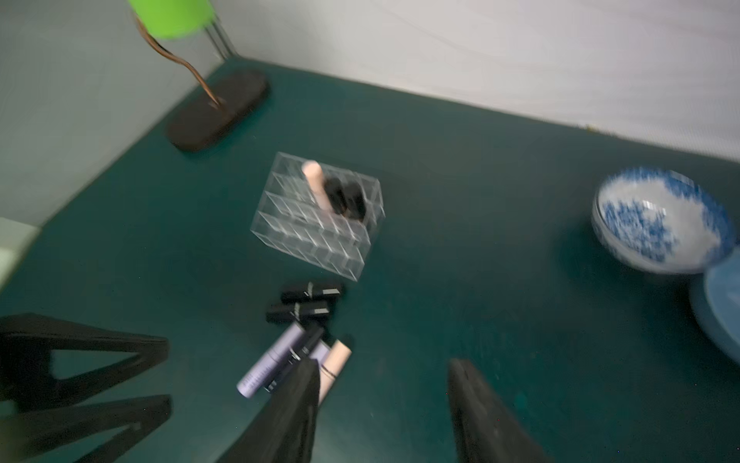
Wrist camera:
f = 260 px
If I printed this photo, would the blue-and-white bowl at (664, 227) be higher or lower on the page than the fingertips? Higher.
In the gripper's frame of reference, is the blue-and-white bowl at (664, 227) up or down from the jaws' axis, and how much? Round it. 5 centimetres down.
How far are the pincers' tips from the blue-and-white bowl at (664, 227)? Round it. Around 39 centimetres.
